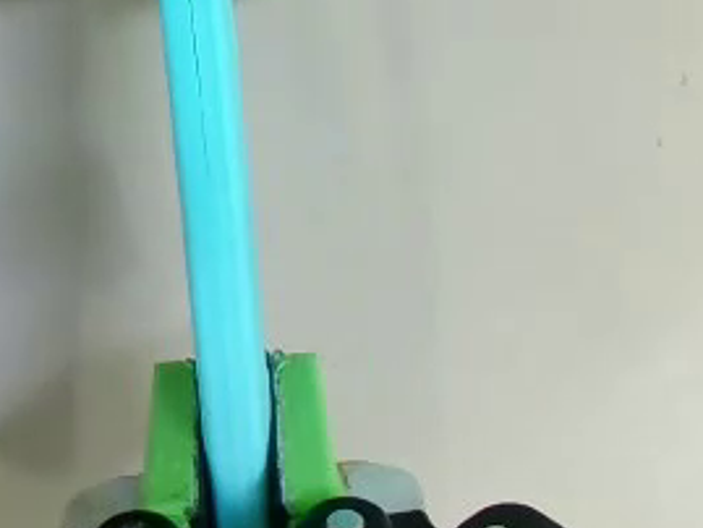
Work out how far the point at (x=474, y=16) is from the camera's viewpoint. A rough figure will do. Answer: 0.25 m
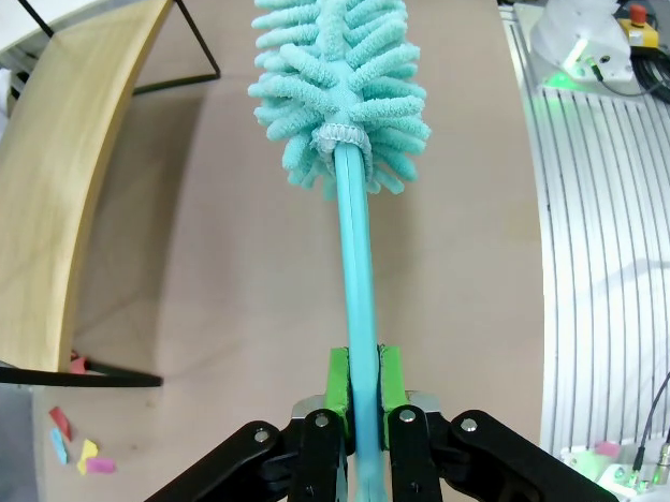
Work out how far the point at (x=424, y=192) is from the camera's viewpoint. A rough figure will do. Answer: 0.40 m
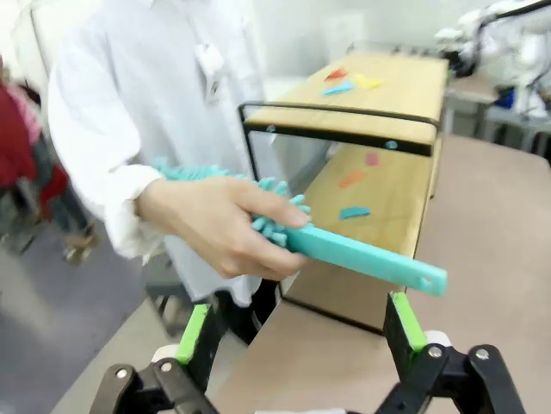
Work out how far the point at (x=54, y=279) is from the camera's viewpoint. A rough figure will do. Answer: 1.85 m
